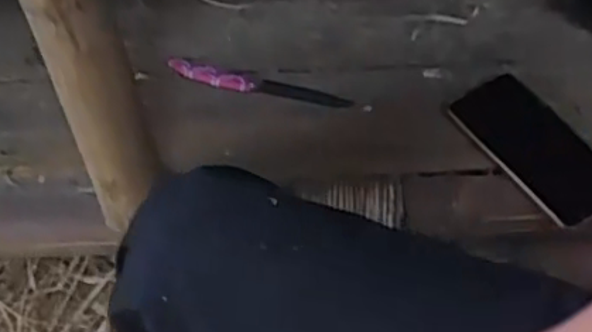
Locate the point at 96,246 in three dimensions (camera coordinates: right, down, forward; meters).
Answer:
(-0.183, 0.074, 0.722)

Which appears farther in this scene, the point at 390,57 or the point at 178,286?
the point at 390,57

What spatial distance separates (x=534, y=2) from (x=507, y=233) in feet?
0.868

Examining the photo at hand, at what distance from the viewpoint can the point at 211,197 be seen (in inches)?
17.55

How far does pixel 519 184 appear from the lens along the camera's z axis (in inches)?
27.70

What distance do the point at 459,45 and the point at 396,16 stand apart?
8.1 centimetres

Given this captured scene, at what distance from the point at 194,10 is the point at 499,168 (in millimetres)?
376

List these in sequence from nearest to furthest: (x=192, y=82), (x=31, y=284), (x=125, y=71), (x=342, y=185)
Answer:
(x=125, y=71) < (x=342, y=185) < (x=192, y=82) < (x=31, y=284)

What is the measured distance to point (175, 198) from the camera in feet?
1.460

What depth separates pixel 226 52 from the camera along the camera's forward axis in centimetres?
80.6

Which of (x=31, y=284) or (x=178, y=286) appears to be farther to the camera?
(x=31, y=284)

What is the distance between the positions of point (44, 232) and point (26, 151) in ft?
0.303

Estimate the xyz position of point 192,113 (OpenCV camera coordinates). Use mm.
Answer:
(-102, -52, 778)

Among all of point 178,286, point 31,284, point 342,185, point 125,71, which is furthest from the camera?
point 31,284

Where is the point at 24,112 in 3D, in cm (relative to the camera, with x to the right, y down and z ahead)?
(-27.5, -5.4, 79.2)

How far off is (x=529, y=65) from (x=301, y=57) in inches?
8.82

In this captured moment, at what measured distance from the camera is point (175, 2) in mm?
881

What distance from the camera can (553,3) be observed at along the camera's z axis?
0.824m

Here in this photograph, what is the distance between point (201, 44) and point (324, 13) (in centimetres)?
14.3

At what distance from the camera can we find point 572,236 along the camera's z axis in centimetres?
71.6

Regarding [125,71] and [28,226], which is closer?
[125,71]

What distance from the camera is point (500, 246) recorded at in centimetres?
72.8

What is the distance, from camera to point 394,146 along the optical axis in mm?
744
